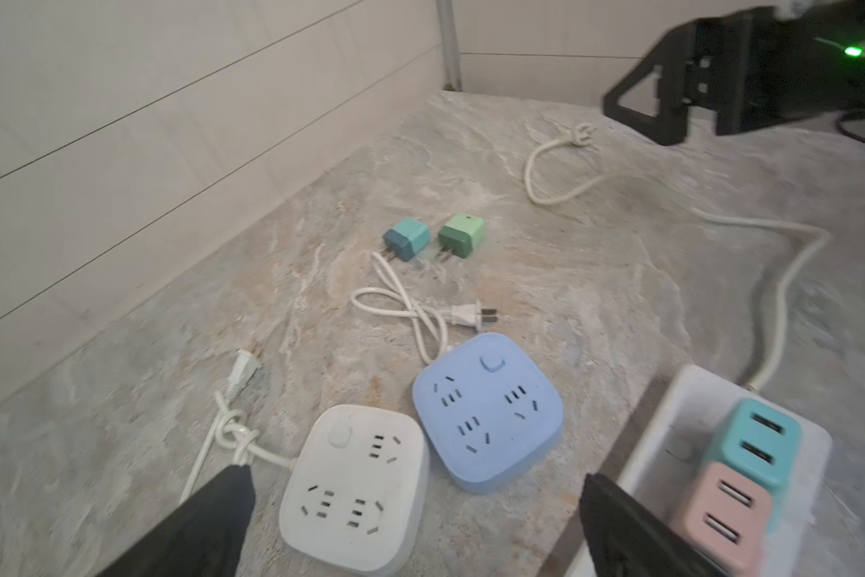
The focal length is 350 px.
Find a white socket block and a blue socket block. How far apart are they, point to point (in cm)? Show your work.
White socket block: pixel (352, 505), depth ≈ 24.4 cm
Blue socket block: pixel (486, 398), depth ≈ 27.1 cm
Difference across the image ≈ 11.4 cm
Depth difference = 27.1 − 24.4 = 2.7 cm
Total distance = √(difference across the image² + depth difference²) = √(11.4² + 2.7²) = 11.7 cm
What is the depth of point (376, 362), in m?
0.35
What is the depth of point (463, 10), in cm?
71.8
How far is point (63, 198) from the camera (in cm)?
45.0
